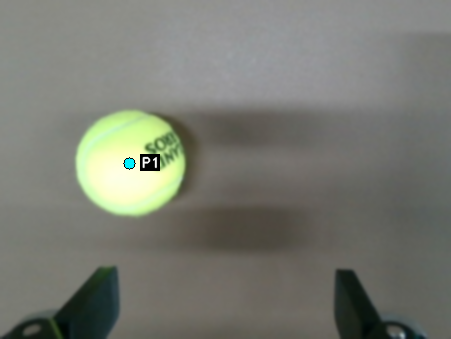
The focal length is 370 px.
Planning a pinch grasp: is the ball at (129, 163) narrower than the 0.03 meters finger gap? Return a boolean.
false
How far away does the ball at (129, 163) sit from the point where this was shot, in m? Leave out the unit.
0.201
